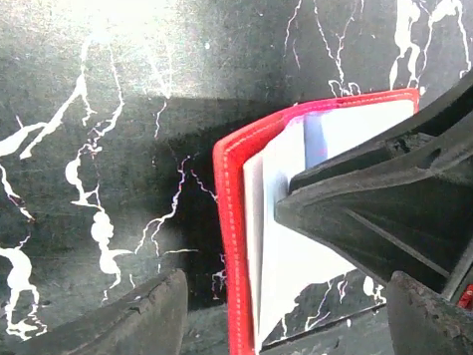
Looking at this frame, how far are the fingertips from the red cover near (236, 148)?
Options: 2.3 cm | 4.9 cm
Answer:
4.9 cm
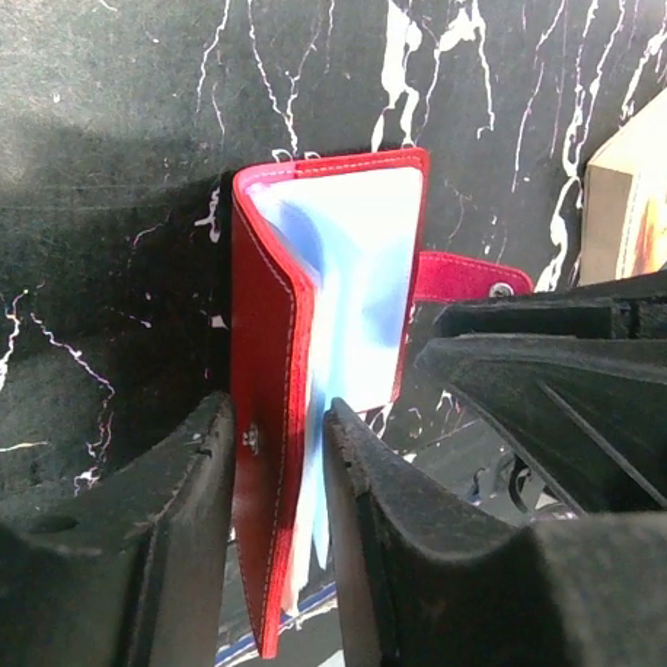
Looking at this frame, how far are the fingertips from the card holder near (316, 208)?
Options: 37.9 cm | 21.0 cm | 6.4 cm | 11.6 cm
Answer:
6.4 cm
